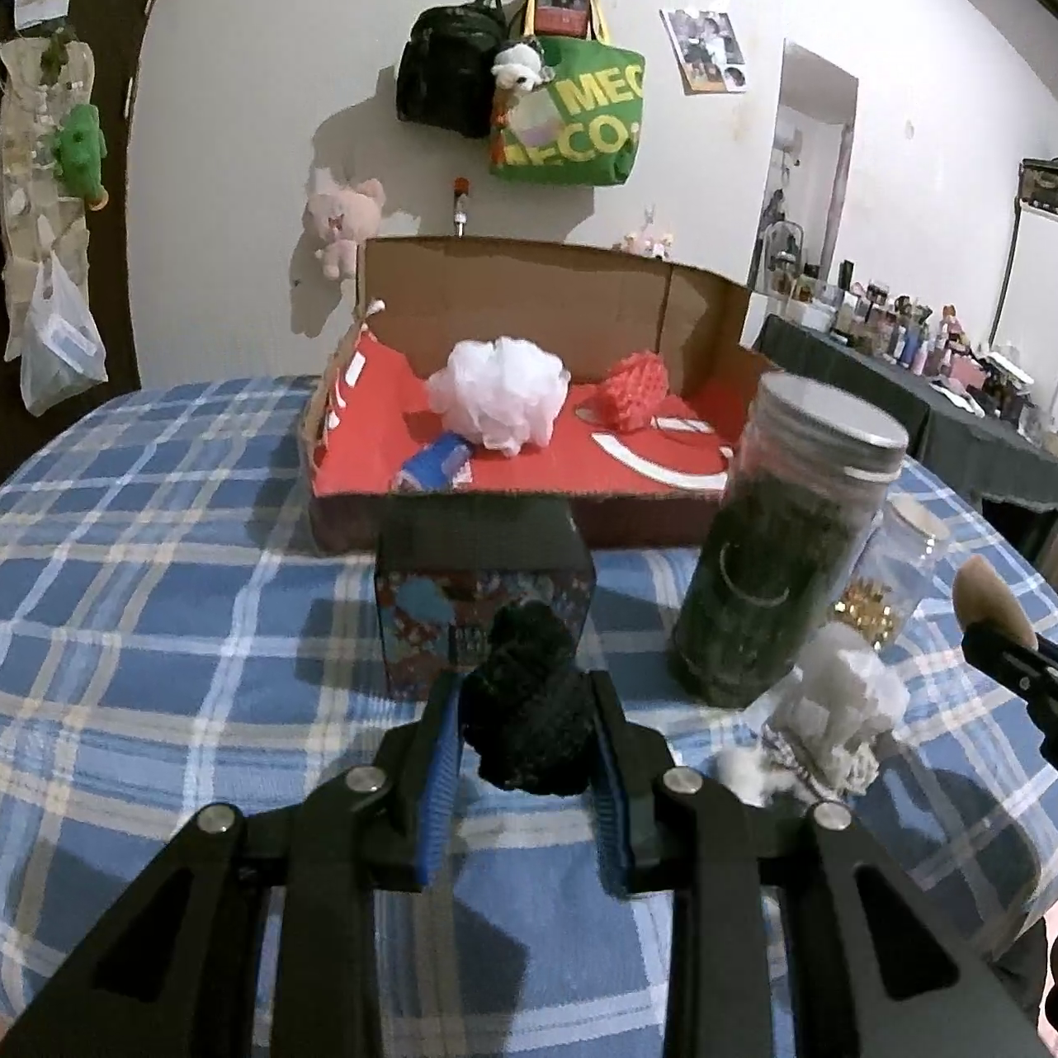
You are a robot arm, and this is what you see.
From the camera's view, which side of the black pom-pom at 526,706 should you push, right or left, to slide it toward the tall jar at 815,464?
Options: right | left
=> left
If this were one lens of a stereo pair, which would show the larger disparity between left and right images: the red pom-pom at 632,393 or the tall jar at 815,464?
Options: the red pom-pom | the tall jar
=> the tall jar
